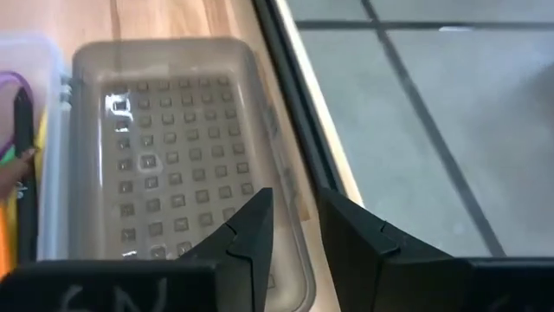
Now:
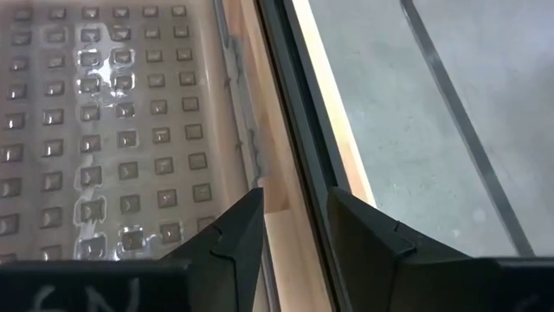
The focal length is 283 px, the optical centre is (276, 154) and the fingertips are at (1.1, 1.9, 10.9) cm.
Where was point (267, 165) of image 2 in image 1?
[296, 190]
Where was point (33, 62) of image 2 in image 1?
[130, 122]
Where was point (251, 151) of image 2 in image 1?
[287, 181]
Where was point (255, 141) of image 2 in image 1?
[290, 174]
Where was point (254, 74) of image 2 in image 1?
[280, 125]
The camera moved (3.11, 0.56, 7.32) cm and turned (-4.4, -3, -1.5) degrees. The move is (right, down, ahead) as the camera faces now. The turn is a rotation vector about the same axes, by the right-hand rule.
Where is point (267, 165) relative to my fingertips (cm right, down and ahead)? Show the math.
Same point in image 1: (296, 190)
Lens distortion: small
With the camera's turn undone = (296, 190) rotated by (4.4, 3, 1.5) degrees = (310, 169)
Shift in x = 310 − 267 = 43 px
Pixels from centre = 310 − 276 = 34 px
Depth = (focal length × move right − pixels from centre × move ahead) / shift = (283 × 3.11 − 34 × 7.32) / 43 = (880.13 − 248.88) / 43 = 631.25 / 43 = 14.7 cm
Right of the camera = (x − centre x) × depth / focal length = (267 − 276) × 14.7 / 283 = -0.5 cm
Down from the camera = (y − centre y) × depth / focal length = (165 − 154) × 14.7 / 283 = 0.6 cm
From the fingertips = (right, down, depth) − fingertips = (-0.5, 0.6, 14.7) − (1.1, 1.9, 10.9) = (-1.6, -1.3, 3.8) cm
Is that point where the fingertips would close? no
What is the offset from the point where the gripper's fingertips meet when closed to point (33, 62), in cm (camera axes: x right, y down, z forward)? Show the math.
Same point in image 1: (130, 122)
Lens distortion: small
With the camera's turn undone = (130, 122) rotated by (4.4, 3, 1.5) degrees = (148, 97)
Shift in x = 148 − 33 = 115 px
Pixels from centre = 148 − 276 = -128 px
Depth = (focal length × move right − pixels from centre × move ahead) / shift = (283 × 3.11 − (-128) × 7.32) / 115 = (880.13 − (-936.96)) / 115 = 1817.09 / 115 = 15.8 cm
Right of the camera ≈ -13.8 cm
Down from the camera ≈ -5.2 cm
From the fingertips = (right, down, depth) − fingertips = (-13.8, -5.2, 15.8) − (1.1, 1.9, 10.9) = (-14.9, -7.1, 4.9) cm
Is that point where the fingertips would close? no
